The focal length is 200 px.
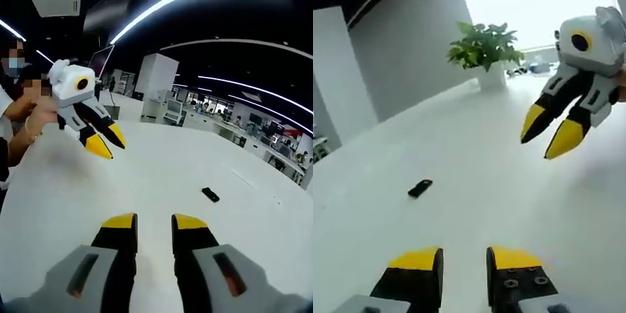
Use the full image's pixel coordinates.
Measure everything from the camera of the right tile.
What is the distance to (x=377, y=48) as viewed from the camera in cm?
283.2

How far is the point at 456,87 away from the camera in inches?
58.22

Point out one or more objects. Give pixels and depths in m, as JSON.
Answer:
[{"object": "white table", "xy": [458, 133], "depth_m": 0.497}, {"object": "potted plant", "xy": [484, 46], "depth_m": 0.862}, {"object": "small black buckle", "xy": [420, 188], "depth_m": 0.308}]

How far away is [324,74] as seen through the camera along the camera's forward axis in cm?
211.9

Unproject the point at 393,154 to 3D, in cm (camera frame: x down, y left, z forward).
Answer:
(-0.4, 19.2, 49.2)

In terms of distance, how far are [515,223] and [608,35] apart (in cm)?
23.1

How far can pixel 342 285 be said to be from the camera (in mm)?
157

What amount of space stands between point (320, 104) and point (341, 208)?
2.78m

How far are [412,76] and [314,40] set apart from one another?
1.66 meters

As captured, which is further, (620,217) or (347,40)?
(347,40)

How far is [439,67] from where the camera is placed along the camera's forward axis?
259.2cm

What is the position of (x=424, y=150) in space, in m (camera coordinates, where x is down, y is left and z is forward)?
(-0.013, 0.103, 0.456)

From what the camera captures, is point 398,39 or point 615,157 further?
point 398,39

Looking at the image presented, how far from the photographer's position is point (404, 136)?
0.63 meters

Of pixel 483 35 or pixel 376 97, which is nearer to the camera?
pixel 483 35

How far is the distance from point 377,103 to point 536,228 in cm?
387.2

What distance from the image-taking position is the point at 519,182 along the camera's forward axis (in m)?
0.26

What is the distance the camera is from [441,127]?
589 millimetres
